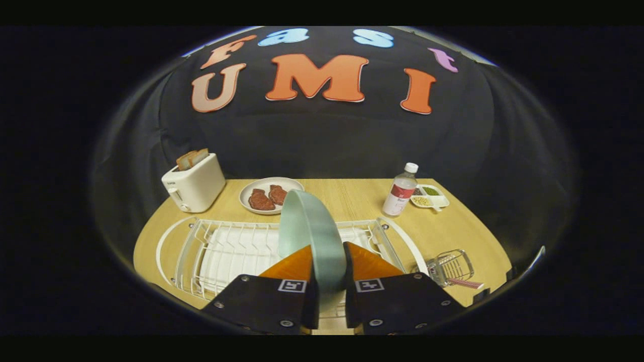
Ranking the surface at <406, 120> and the dish rack near <226, 251> by distance from the camera, which comes out farther? surface at <406, 120>
Is the surface at <300, 153> more in the foreground than the surface at <185, 187>? no
If I drew a straight line from the dish rack near <226, 251> to the surface at <300, 153>, how long would it be (cm)? 44.9
What depth would a depth sensor at the camera report for the surface at <218, 143> (cm)? 56.4
